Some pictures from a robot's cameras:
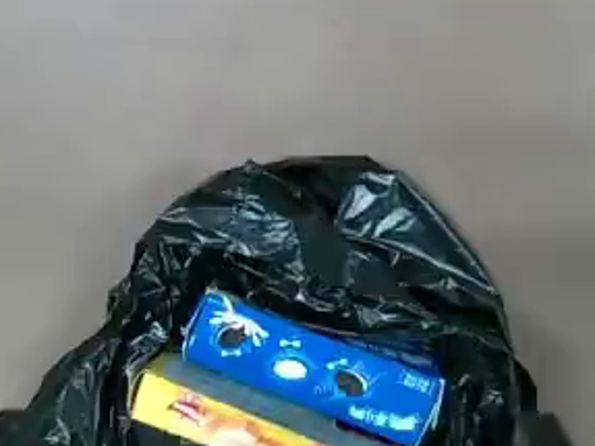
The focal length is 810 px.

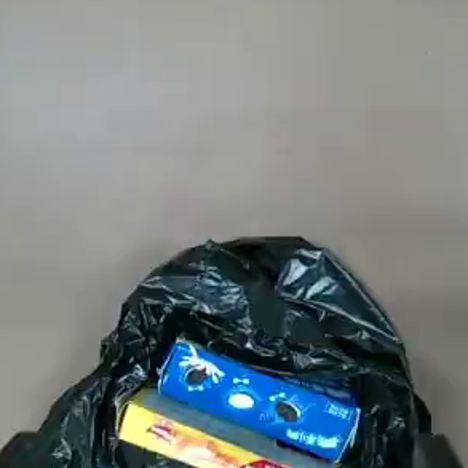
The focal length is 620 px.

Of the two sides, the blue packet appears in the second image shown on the right.
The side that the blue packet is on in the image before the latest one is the right.
